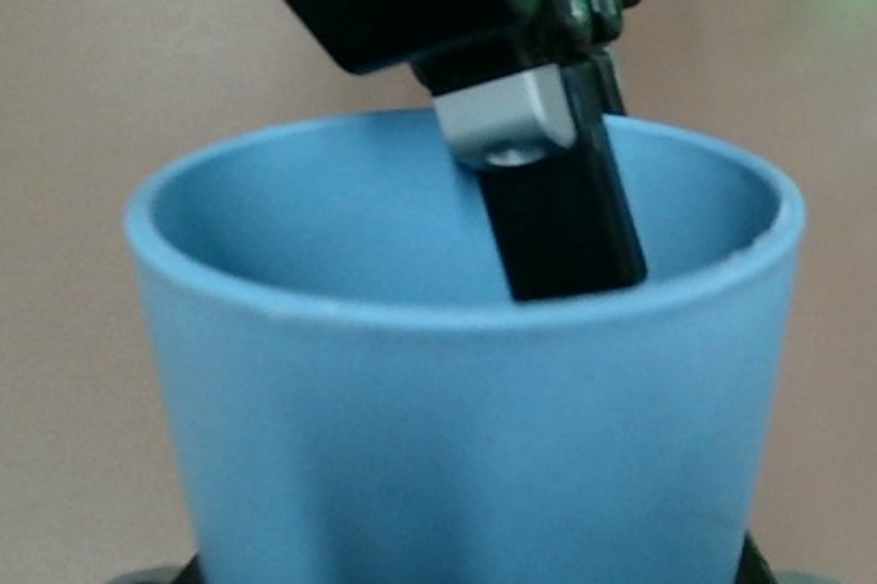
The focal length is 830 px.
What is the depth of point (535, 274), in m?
0.14
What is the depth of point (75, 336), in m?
0.42
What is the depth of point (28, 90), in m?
0.47
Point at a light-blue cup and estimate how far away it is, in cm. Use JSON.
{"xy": [460, 493], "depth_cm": 8.8}
